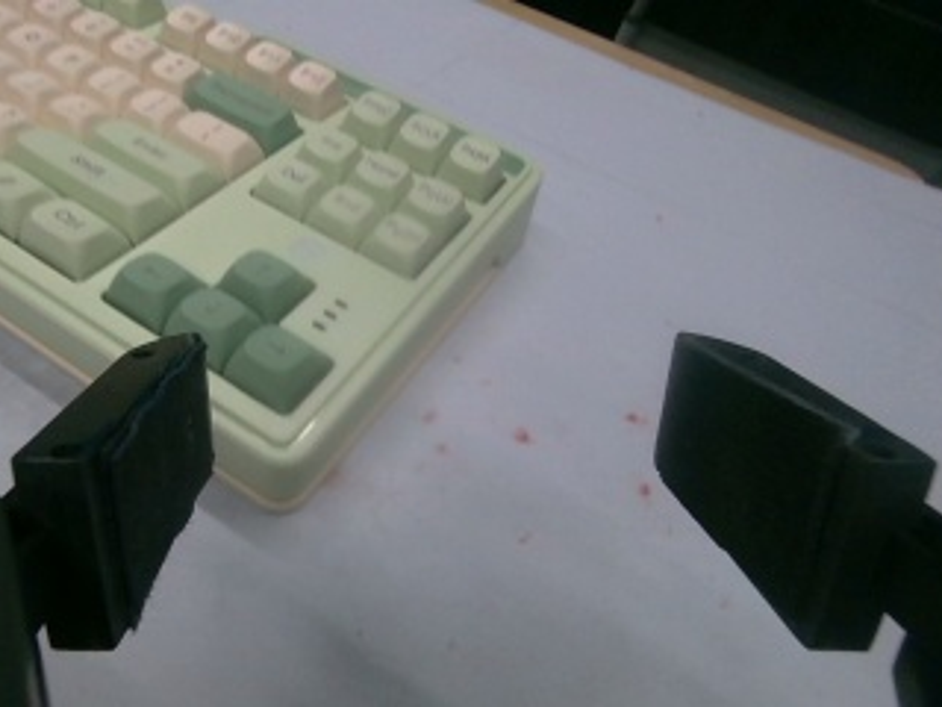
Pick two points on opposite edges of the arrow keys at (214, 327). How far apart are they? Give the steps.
Real size ~ 1.7 cm
Opposite edges: (180, 302), (236, 344)
Size in pixels = sqrt((236 - 180)**2 + (344 - 302)**2) = 70 px
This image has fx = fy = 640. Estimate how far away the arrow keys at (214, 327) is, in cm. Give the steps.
Distance = focal length * real size / size in pixels = 640 * 1.7 / 70 = 15.5 cm
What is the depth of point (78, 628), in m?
0.068
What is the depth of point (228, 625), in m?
0.134
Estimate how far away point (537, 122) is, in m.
0.324
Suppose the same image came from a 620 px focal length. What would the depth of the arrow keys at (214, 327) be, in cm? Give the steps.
Distance = focal length * real size / size in pixels = 620 * 1.7 / 70 = 15.1 cm
